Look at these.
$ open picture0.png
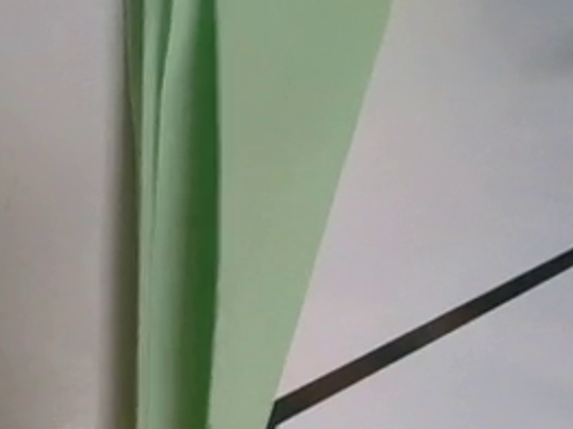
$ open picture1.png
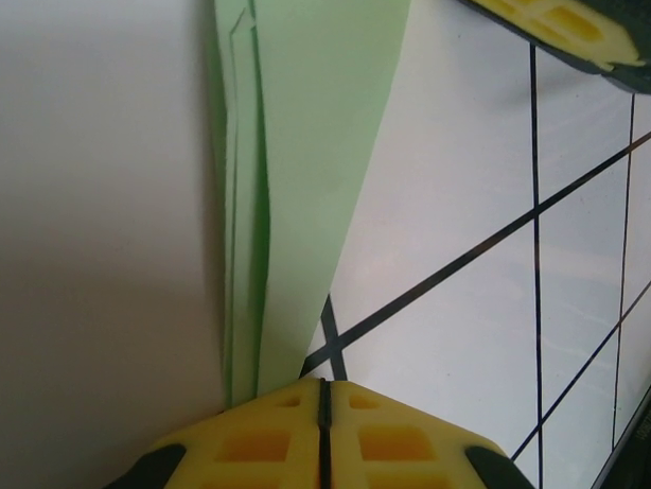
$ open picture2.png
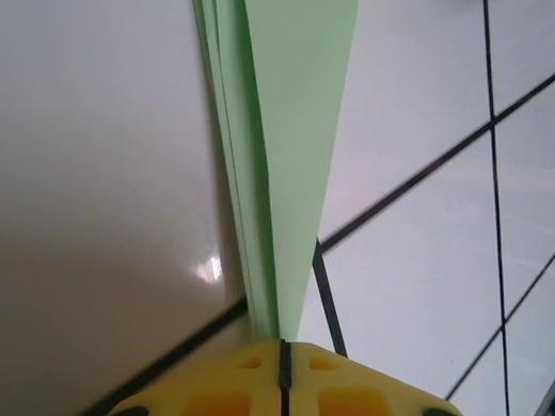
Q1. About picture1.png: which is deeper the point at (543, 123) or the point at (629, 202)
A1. the point at (629, 202)

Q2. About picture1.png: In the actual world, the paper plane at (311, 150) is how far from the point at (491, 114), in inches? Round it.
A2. 3 inches

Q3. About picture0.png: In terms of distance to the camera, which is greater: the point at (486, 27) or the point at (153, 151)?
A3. the point at (486, 27)

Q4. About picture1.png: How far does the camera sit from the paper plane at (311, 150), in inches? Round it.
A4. 3 inches

